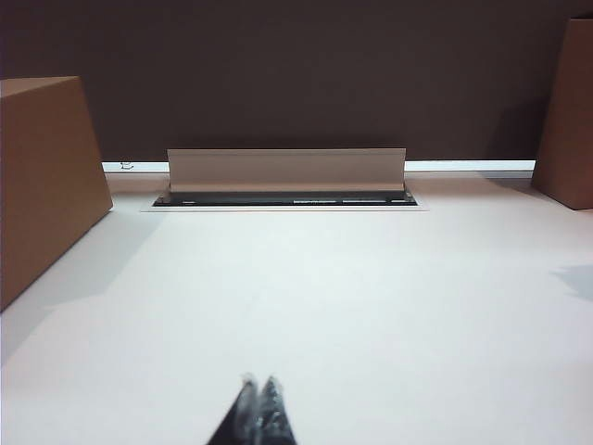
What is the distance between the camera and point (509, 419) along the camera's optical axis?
0.911 ft

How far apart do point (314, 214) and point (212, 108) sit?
9.67 inches

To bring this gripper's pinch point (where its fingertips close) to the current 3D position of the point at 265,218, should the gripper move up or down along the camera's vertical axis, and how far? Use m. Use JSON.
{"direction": "up", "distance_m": 0.041}

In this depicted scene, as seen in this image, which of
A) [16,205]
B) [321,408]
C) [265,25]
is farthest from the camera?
[265,25]

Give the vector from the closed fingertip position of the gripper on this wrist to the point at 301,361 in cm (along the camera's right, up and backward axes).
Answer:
(0.9, -7.1, -22.9)

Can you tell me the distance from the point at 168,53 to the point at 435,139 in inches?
16.96

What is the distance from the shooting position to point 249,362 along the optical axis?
0.324 m

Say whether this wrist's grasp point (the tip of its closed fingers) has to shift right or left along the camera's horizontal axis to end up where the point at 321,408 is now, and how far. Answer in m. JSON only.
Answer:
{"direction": "right", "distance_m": 0.022}

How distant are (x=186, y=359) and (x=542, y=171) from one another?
56.6 centimetres

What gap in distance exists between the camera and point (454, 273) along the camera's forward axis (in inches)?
17.16

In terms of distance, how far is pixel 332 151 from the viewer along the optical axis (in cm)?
65.5

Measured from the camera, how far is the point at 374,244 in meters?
0.493

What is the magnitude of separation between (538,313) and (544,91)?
41.7cm

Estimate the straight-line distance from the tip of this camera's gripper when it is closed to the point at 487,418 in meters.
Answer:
0.243

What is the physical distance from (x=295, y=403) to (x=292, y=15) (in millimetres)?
516

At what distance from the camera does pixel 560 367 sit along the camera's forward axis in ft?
1.044

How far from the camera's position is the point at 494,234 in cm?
51.3

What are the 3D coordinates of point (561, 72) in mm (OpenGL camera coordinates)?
(350, 200, -569)

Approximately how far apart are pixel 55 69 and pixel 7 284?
1.285 feet

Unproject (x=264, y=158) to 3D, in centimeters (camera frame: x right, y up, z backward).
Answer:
(-5.9, 9.9, -66.0)

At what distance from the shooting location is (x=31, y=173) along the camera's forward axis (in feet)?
1.370

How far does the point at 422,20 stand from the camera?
1.963 ft

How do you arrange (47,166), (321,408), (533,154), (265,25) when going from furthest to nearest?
(533,154)
(265,25)
(47,166)
(321,408)

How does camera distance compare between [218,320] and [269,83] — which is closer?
[218,320]

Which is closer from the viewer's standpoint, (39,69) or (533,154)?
(39,69)

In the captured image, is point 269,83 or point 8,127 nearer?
point 8,127

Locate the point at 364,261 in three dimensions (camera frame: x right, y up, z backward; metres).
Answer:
(0.068, -0.044, -0.456)
